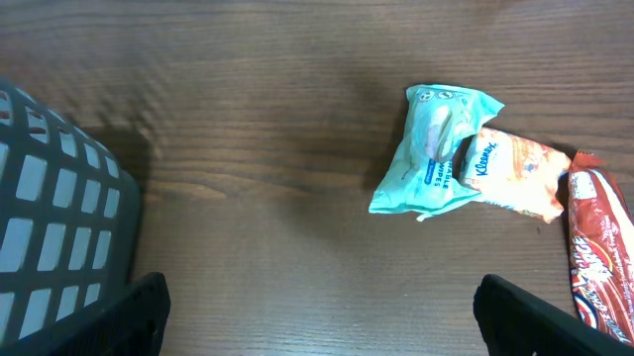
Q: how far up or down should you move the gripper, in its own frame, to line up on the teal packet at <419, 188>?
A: Down by 3.4 cm
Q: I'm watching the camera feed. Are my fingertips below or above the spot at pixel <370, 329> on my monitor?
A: Above
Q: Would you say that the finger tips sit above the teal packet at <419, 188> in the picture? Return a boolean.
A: False
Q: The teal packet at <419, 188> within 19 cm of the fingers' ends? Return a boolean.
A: True
